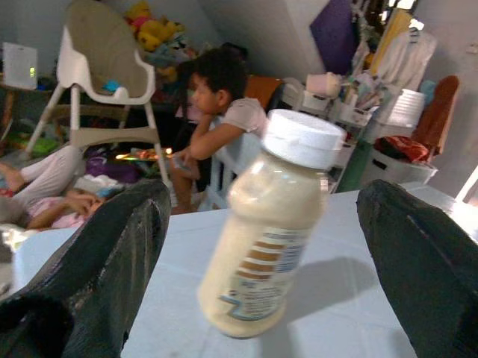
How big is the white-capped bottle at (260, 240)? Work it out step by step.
True span ≈ 14.4 cm
Edge pixels: (225, 334), (308, 116)
Apparent span = √((308 − 225)² + (334 − 116)²) = 233 px
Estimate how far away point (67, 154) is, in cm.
100.5
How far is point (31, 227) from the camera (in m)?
0.867
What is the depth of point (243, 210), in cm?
16.2
